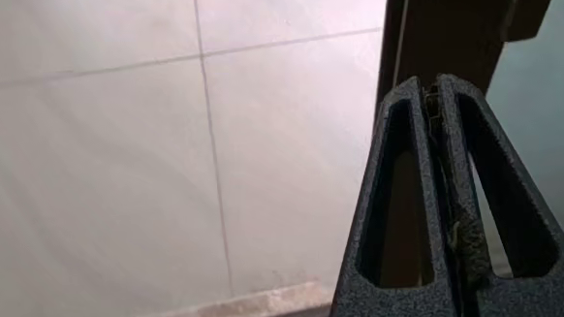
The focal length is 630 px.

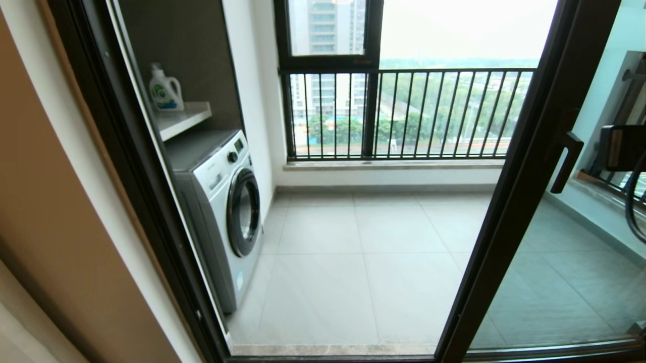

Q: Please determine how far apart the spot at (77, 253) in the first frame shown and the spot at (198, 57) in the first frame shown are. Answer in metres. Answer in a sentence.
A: Taking depth into account, the spot at (77, 253) in the first frame shown and the spot at (198, 57) in the first frame shown are 0.51 m apart.
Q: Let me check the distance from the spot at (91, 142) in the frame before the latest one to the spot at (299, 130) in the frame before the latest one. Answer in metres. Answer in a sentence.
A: The spot at (91, 142) in the frame before the latest one and the spot at (299, 130) in the frame before the latest one sit about 0.44 m from each other.
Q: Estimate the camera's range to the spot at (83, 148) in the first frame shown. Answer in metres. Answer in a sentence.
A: By my estimate, the spot at (83, 148) in the first frame shown is 1.40 m from the camera.
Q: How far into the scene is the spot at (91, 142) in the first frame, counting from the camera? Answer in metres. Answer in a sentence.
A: The range from the camera to the spot at (91, 142) in the first frame is 1.41 m.
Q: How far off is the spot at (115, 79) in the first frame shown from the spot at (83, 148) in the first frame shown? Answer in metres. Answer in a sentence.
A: distance from the spot at (83, 148) in the first frame shown to the spot at (115, 79) in the first frame shown is roughly 0.19 m
